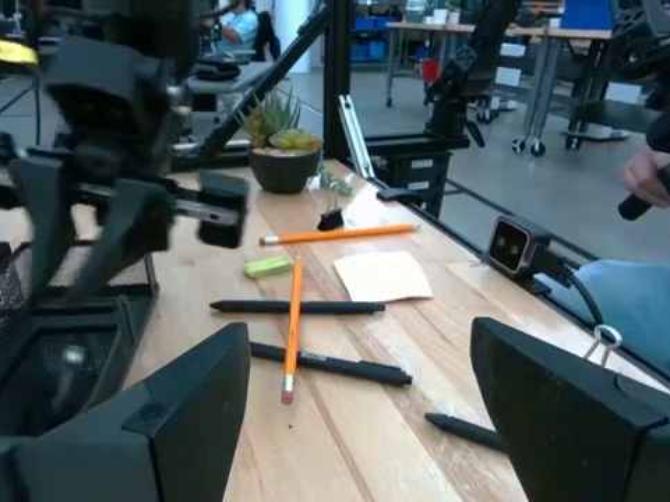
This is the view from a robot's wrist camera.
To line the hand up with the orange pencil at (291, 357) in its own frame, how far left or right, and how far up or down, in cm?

2.7 left, then 11.6 down

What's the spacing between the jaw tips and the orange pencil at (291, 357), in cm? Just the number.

20.8

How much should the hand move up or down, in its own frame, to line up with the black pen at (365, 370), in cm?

12.3 down

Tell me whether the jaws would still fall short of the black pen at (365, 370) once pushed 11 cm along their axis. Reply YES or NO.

YES.

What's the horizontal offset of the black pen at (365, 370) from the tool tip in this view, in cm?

2.3 right

